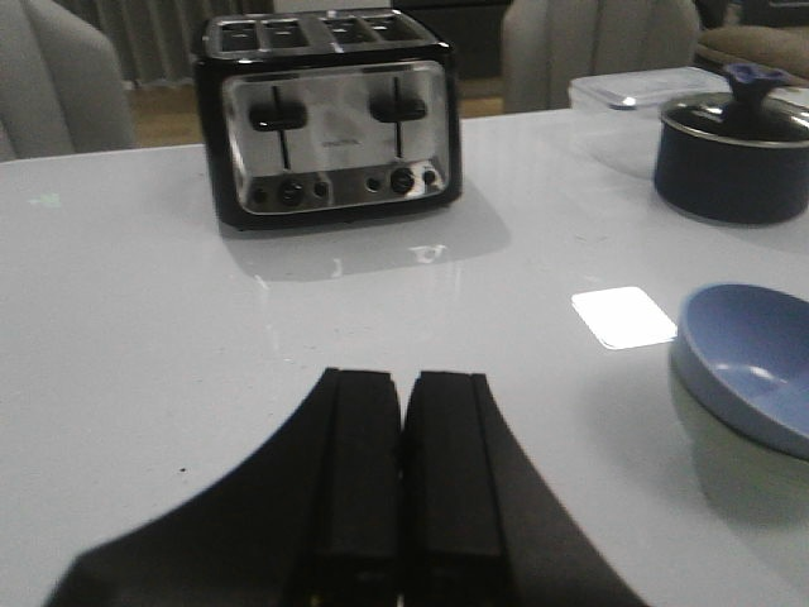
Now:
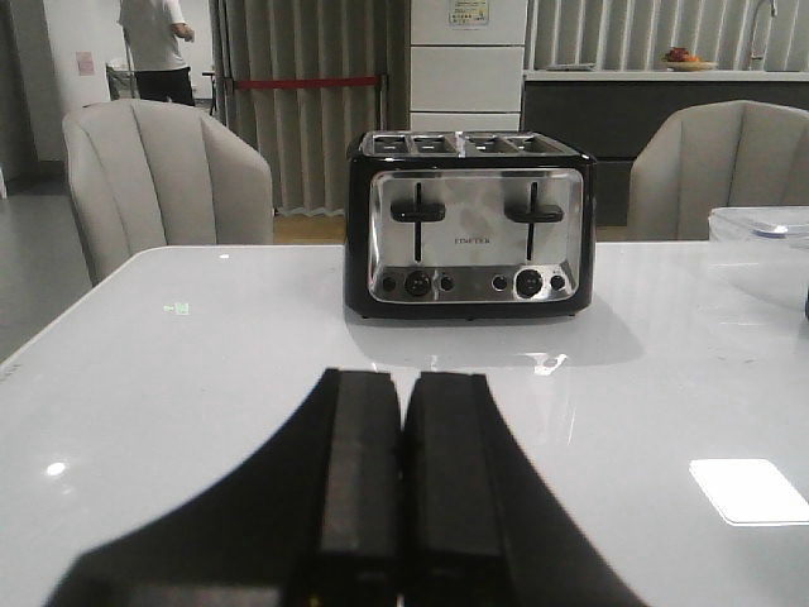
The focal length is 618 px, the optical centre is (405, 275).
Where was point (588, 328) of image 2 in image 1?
[462, 217]
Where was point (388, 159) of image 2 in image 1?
[238, 62]
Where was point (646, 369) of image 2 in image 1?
[513, 256]
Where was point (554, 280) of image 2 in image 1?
[426, 175]
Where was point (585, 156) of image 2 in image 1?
[444, 43]
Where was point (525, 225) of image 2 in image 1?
[391, 124]
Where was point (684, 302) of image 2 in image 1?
[548, 179]
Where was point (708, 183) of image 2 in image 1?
[576, 36]
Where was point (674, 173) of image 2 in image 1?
[544, 27]
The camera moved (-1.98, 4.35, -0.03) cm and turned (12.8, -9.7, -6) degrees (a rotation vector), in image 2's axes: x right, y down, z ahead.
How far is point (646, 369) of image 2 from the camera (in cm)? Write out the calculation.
Same point in image 1: (513, 256)
Lens distortion: small
Corrected for the turn = (513, 256) rotated by (-12.8, 9.7, 6) degrees = (623, 416)
Disparity in y = 416 − 369 = 47 px
Pixels from centre = 416 − 275 = 141 px
Depth = (focal length × move down − pixels from centre × move ahead) / disparity = (618 × 4.35 − 141 × (-0.03)) / 47 = (2688.3 − (-4.23)) / 47 = 2692.53 / 47 = 57.3 cm
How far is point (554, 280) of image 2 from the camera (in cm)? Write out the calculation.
Same point in image 1: (426, 175)
Lens distortion: small
Corrected for the turn = (426, 175) rotated by (-12.8, 9.7, 6) degrees = (535, 322)
Disparity in y = 322 − 280 = 42 px
Pixels from centre = 322 − 275 = 47 px
Depth = (focal length × move down − pixels from centre × move ahead) / disparity = (618 × 4.35 − 47 × (-0.03)) / 42 = (2688.3 − (-1.41)) / 42 = 2689.71 / 42 = 64.0 cm
